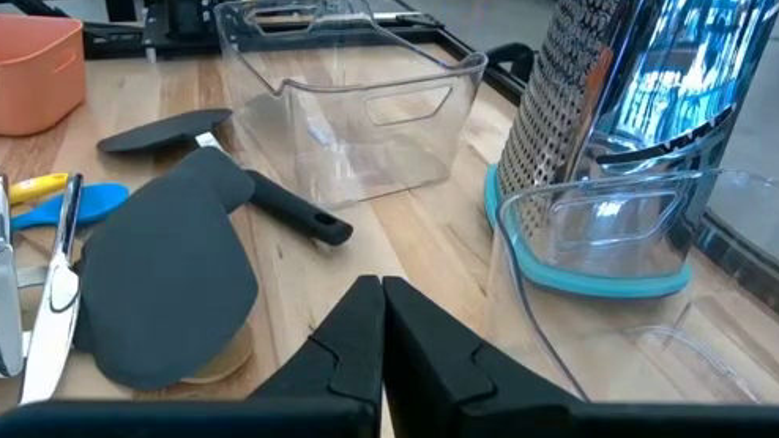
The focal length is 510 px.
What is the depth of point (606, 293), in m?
0.321
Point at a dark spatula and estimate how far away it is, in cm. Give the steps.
Location: (169, 287)
Edges: (92, 353), (229, 223)
Apparent span = √((229 - 92)² + (353 - 223)²) = 189 px
True span ≈ 10.4 cm
Depth = focal length · true span / apparent span = 510 · 10.4 / 189 = 28.1 cm
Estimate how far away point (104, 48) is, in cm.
68.6
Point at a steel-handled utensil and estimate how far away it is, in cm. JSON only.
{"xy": [54, 328], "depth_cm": 27.5}
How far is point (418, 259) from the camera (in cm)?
36.6
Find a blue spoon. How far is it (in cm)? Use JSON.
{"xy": [103, 197], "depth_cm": 39.0}
